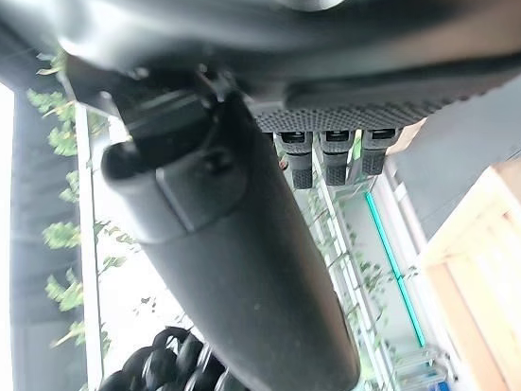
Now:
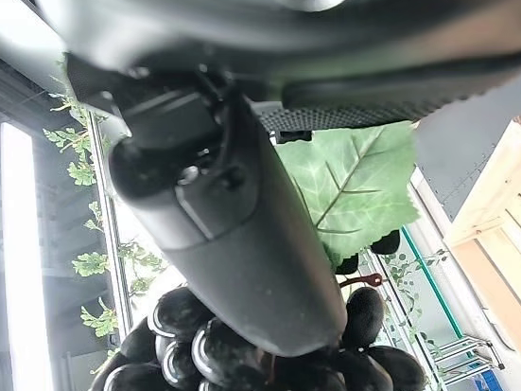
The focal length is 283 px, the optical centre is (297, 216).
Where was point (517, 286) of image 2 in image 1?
[477, 311]
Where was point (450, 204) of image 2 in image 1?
[428, 224]
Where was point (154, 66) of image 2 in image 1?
on the gripper
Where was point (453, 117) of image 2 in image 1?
[441, 145]
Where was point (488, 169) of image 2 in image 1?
[464, 205]
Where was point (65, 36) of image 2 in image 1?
on the gripper
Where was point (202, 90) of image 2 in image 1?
on the gripper
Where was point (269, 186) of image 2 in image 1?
on the gripper
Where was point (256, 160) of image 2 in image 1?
on the gripper
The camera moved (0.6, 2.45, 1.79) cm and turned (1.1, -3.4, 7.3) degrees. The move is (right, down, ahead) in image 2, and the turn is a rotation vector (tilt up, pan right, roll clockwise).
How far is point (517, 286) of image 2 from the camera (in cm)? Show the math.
Match in image 1: (477, 311)
Lens distortion: small
Without the rotation = (477, 311) rotated by (-1.1, 3.4, -7.3) degrees = (514, 295)
Disparity in y = 295 − 286 = 9 px, too small to triangulate
Depth by eye ≈ 60.2 cm
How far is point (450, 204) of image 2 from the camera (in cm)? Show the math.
Match in image 1: (428, 224)
Lens distortion: small
Without the rotation = (428, 224) rotated by (-1.1, 3.4, -7.3) degrees = (449, 211)
Disparity in y = 211 − 204 = 7 px, too small to triangulate
Depth by eye ≈ 83.8 cm
